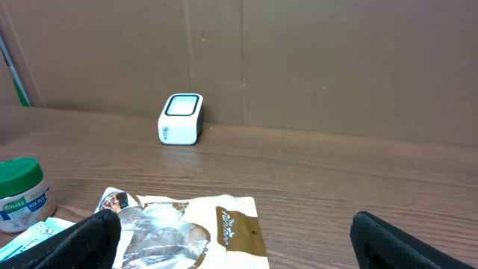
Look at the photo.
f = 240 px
Going from the bottom of the image toward the top, which do you get to later: the green round cap seen at <20, 170> or the pale teal soft plastic packet seen at <47, 228>?

The green round cap

Relative to the pale teal soft plastic packet seen at <47, 228>, is a leftward gripper move in the camera view a move toward or away from it?

Toward

With respect to the green round cap seen at <20, 170>, does a leftward slide of the gripper in the camera image move it away from it or toward it?

Toward it

If someone looks at this photo as it is, which side, left or right, should they search for the green round cap seen at <20, 170>?

Left

